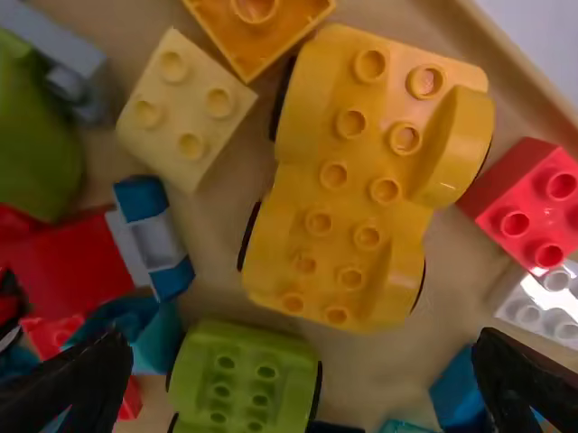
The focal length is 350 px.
The pale yellow brick near (185, 108) has a width of 3.3cm.
The depth of the pale yellow brick near (185, 108) is 10.7cm.
The estimated depth of the red brick near (533, 203) from the camera is 10.7cm.
From the red brick near (533, 203) to the orange-yellow brick near (263, 31) it is 9.5cm.
